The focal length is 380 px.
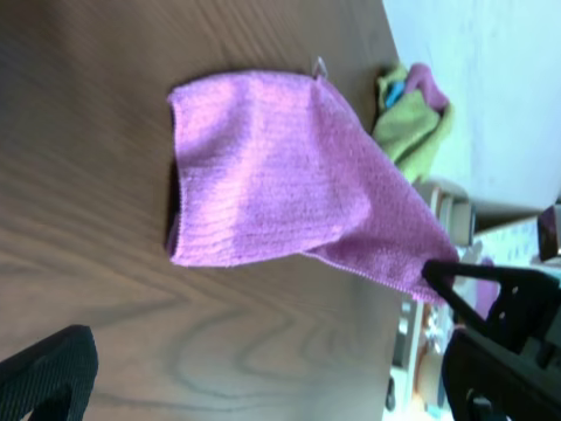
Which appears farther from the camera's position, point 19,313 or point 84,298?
point 84,298

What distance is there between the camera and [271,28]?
347 mm

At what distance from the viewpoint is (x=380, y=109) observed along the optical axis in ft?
2.119

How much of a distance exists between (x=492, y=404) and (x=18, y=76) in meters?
0.211

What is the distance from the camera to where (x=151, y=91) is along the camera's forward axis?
234 mm

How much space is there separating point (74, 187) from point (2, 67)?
0.063 metres

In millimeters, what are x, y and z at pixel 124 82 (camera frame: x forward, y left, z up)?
(216, 91, 74)

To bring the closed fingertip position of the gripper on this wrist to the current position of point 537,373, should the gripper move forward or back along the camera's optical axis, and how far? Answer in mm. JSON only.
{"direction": "back", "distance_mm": 25}

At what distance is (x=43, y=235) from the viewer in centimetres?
18.3

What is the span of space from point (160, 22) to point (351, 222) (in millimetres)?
211

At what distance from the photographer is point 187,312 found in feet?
0.927

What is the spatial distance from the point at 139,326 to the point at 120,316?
0.061 feet

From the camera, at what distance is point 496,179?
4.174ft

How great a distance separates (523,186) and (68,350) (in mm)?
1480

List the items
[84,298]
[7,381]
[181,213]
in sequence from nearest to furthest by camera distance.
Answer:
1. [7,381]
2. [84,298]
3. [181,213]

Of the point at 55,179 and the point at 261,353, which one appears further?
the point at 261,353

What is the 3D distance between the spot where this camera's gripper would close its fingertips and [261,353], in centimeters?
31.0

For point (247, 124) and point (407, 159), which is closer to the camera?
point (247, 124)

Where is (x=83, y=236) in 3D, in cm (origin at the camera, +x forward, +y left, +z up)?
(20.2, 10.8, -1.4)

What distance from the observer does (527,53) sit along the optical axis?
0.741 m

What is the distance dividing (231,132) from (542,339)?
0.247 metres

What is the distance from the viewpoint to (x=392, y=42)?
0.698 metres

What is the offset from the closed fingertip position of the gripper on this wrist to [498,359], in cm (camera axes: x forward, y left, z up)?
(-1.9, -4.8, 0.4)

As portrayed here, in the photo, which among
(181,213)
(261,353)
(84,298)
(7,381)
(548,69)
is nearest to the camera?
(7,381)

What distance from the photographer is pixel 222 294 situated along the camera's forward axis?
319mm

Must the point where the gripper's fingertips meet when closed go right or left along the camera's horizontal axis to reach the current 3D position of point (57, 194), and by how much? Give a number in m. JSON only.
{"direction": "left", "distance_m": 0.109}

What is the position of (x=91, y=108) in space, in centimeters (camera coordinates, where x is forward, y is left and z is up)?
(20.0, 10.2, 5.5)
